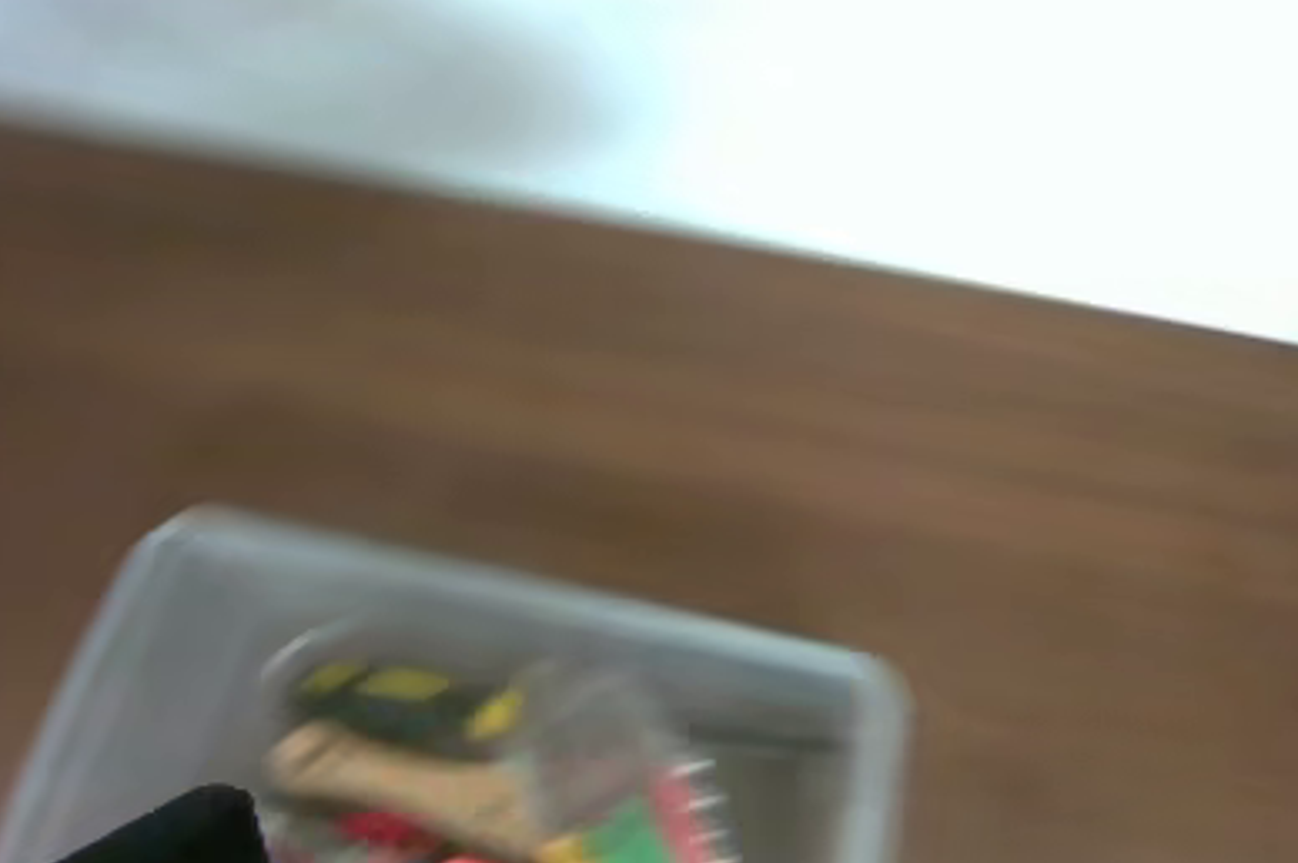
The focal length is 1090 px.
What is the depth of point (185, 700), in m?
0.497
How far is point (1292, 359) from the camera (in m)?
0.598
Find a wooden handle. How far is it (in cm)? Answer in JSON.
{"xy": [466, 801], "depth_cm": 48.4}
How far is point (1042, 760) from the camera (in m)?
0.510
